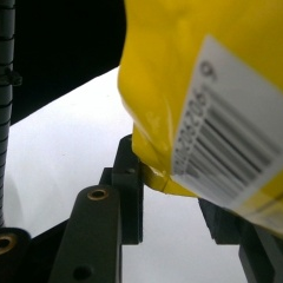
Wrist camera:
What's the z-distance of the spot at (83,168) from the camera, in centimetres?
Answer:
28.7 cm or so.
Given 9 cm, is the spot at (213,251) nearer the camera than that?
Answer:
No.
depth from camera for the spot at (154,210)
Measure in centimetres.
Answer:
Depth: 23.4 cm.
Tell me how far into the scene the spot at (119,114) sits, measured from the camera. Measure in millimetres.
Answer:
324 mm.
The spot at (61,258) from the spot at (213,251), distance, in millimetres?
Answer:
Roughly 173 mm.
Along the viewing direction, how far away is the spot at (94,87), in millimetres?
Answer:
373 mm or so.
